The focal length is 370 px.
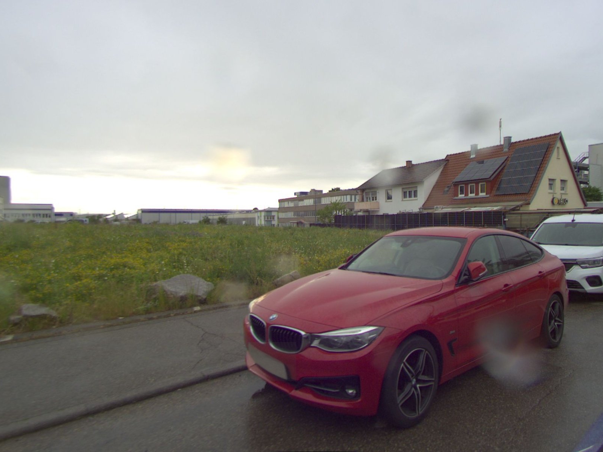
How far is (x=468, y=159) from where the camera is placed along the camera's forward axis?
126 ft

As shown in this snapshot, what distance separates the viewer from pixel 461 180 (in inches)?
1408

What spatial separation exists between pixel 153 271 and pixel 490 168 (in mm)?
34390

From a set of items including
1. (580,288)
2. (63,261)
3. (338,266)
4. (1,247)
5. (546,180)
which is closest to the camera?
(338,266)

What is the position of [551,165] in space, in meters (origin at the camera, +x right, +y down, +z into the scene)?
(20.93, -4.87, 30.26)

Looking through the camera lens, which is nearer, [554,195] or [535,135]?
[554,195]

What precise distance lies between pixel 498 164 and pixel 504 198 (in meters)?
4.06

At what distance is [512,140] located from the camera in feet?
114

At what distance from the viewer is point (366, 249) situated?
4697mm

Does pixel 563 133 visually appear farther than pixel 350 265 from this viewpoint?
Yes

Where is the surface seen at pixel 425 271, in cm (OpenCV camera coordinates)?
(162, 57, 482)

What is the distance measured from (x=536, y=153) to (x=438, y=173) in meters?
10.4

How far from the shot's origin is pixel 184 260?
340 inches

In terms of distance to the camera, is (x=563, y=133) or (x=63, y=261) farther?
(x=563, y=133)

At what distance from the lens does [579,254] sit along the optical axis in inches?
285

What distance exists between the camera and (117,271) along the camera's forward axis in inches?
320

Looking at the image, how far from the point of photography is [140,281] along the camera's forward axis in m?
6.56

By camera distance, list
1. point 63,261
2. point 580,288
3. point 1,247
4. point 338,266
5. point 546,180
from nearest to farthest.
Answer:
point 338,266, point 580,288, point 63,261, point 1,247, point 546,180

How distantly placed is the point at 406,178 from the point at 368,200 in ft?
18.9

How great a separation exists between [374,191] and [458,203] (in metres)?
13.8

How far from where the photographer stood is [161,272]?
704 cm

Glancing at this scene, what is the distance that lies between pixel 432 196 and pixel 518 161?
9.02 meters

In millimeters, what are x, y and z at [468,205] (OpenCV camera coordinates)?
(15598, -1887, 34178)
